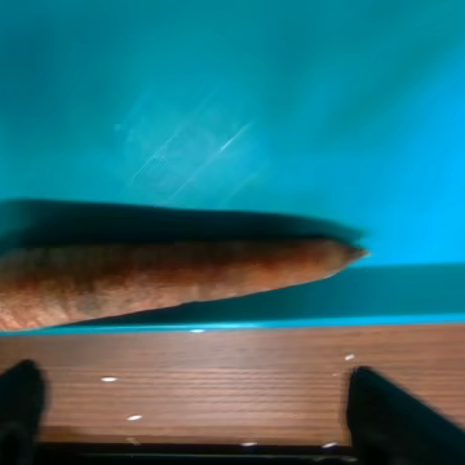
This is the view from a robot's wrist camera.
If you cut the photo in half but wanted to keep the carrot, which half would you throw away, left or right? right
To hide the carrot, which half of the photo should you cover, the right or left? left
